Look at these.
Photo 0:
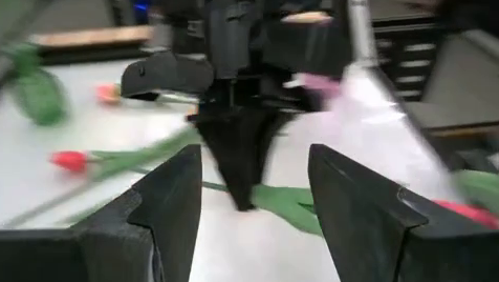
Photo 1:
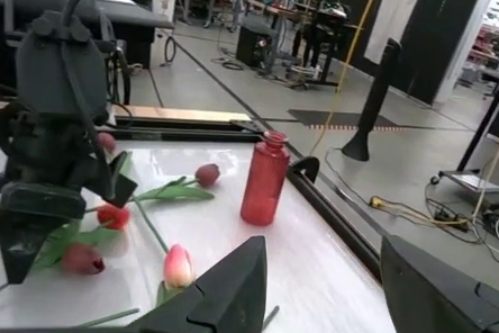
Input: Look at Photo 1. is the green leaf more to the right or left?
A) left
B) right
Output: A
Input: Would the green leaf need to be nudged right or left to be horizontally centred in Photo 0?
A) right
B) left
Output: B
